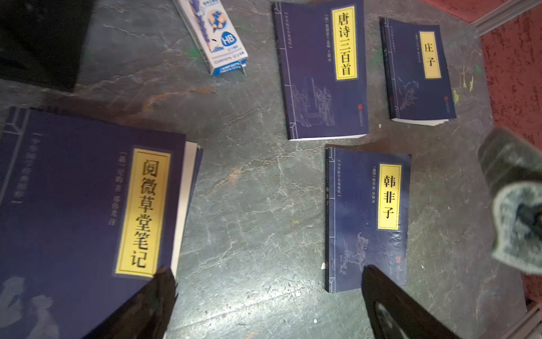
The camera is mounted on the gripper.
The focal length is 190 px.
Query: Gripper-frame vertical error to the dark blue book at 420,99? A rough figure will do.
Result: 3 cm up
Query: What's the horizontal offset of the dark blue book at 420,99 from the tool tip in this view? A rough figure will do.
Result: 29 cm to the right
